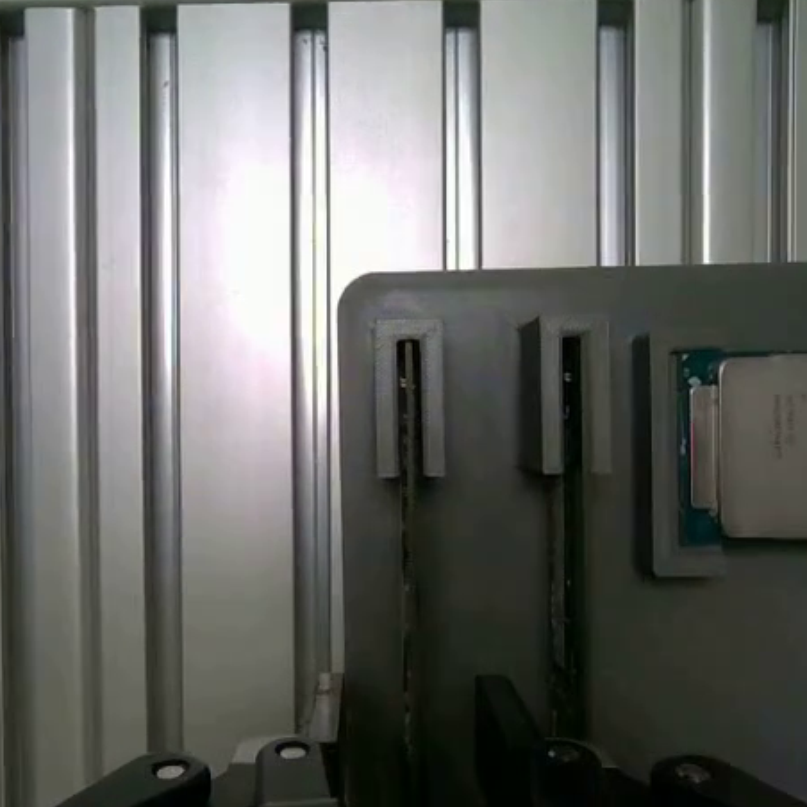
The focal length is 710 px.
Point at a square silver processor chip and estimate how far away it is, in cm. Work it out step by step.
Location: (793, 443)
Edge pixels: (801, 354), (801, 538)
Span in the image = 538 − 354 = 184 px
True span ≈ 4.2 cm
Distance = focal length × true span ÷ span in the image = 710 × 4.2 ÷ 184 = 16.2 cm
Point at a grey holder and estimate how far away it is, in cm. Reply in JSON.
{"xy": [504, 352], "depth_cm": 17.5}
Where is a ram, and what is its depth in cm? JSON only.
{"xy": [406, 531], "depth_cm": 16.9}
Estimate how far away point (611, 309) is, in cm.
17.4
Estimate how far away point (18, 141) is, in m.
0.187
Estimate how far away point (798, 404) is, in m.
0.159
